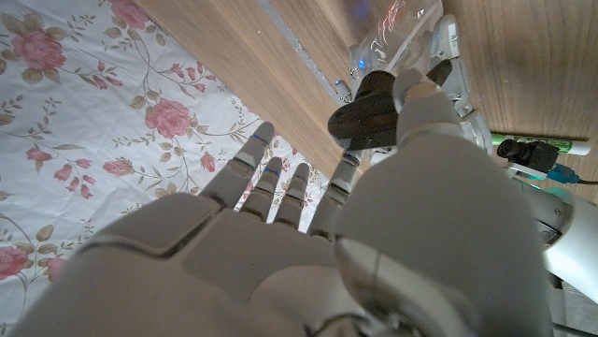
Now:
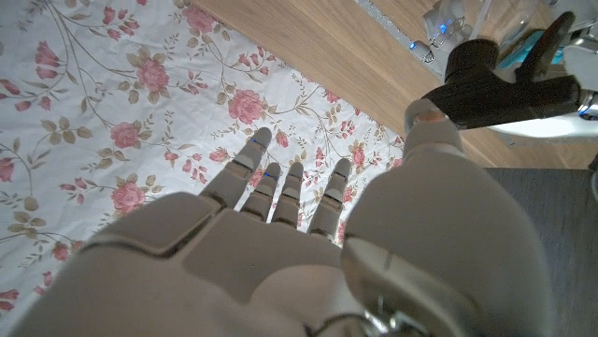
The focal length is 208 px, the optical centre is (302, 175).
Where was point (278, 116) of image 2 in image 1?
[209, 138]
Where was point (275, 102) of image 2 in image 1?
[207, 122]
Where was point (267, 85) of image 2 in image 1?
[201, 103]
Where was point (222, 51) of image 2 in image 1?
[152, 53]
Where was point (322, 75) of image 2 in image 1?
[262, 108]
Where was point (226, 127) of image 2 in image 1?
[137, 136]
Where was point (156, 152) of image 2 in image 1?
[14, 145]
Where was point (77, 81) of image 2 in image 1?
out of view
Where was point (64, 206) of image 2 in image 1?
out of view
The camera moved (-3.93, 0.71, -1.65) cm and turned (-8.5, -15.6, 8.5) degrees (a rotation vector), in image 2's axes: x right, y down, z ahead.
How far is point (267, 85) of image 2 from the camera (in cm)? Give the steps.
In image 1: (201, 103)
Lens distortion: small, but non-square pixels can throw off triangulation
Depth: about 53.8 cm
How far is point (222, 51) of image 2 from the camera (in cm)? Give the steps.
In image 1: (152, 53)
Lens distortion: small, but non-square pixels can throw off triangulation
Depth: about 48.7 cm
